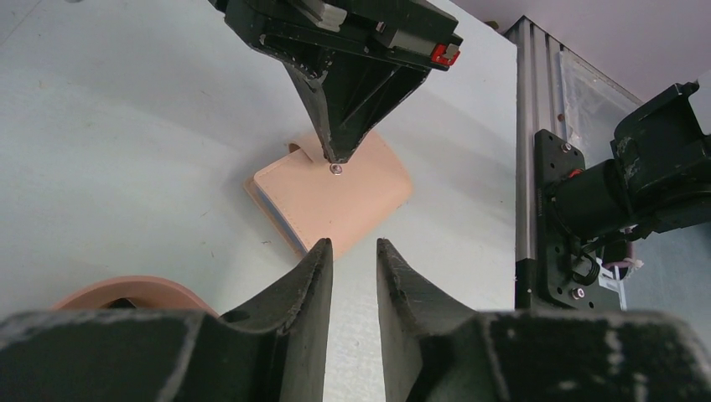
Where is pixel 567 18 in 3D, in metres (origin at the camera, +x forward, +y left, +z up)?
(0.507, -0.298, 0.262)

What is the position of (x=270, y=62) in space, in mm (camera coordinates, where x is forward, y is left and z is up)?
(287, 70, 112)

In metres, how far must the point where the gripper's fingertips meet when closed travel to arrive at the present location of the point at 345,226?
0.088

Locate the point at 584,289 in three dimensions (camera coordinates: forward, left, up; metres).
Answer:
(0.330, -0.210, -0.080)

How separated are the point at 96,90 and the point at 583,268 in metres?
0.410

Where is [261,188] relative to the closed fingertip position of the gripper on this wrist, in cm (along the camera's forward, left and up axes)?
(6.7, 5.6, 2.6)

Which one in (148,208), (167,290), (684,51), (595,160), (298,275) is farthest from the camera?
(684,51)

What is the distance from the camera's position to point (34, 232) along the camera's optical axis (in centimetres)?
18.0

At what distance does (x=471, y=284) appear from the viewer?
289 millimetres

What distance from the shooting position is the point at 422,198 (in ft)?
0.989

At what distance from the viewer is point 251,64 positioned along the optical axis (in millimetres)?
277

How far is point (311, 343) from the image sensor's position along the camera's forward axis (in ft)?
0.260

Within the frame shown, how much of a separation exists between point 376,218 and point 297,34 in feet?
0.504

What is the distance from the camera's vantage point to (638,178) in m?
0.273

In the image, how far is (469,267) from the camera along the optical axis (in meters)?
0.295

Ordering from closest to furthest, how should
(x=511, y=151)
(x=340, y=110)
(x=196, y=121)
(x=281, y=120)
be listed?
(x=340, y=110) → (x=196, y=121) → (x=281, y=120) → (x=511, y=151)

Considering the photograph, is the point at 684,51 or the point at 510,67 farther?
the point at 684,51

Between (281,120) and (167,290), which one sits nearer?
(167,290)

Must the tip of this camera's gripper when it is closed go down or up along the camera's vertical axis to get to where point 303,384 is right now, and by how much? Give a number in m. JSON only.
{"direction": "down", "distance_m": 0.018}

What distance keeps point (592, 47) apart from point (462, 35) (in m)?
0.252

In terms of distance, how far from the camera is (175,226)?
8.26 inches

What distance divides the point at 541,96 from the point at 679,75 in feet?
0.913

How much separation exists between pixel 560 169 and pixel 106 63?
416 millimetres

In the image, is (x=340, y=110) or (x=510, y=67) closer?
(x=340, y=110)

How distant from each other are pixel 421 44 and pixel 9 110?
22.2cm

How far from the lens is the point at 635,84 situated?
1.852ft

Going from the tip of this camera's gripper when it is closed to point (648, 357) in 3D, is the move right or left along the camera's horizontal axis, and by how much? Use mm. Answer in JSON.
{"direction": "right", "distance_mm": 27}
